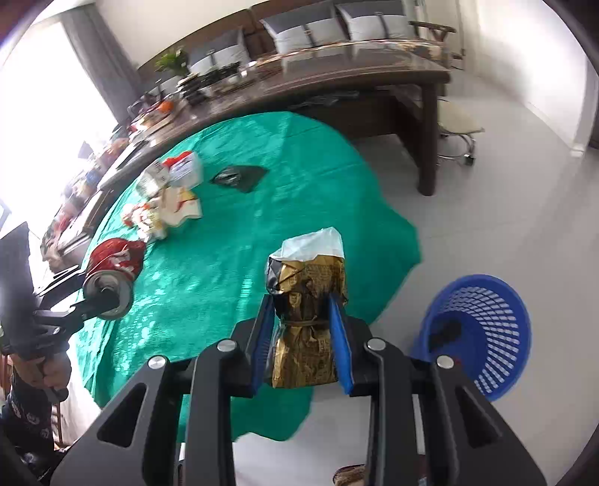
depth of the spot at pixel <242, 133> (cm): 45.9
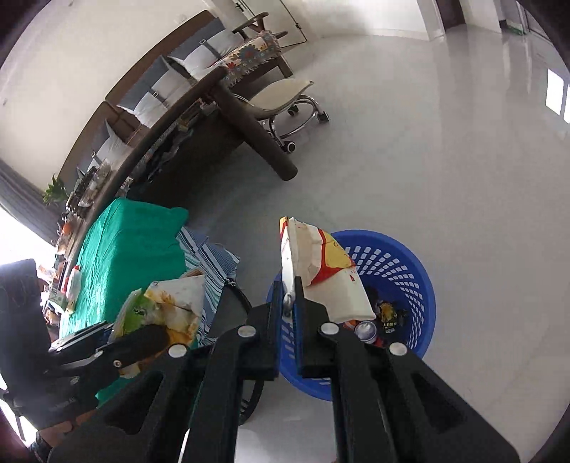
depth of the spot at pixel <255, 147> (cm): 70.8
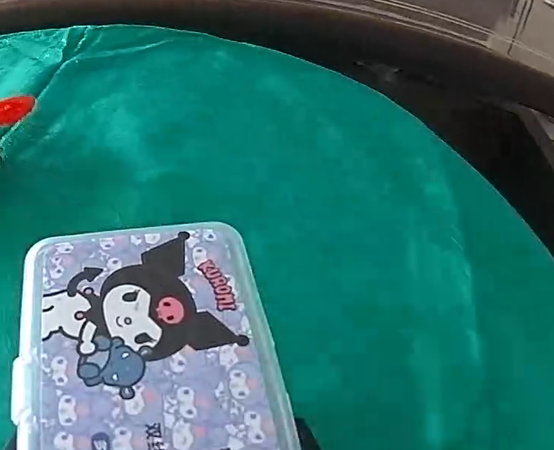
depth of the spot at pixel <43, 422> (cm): 8.1
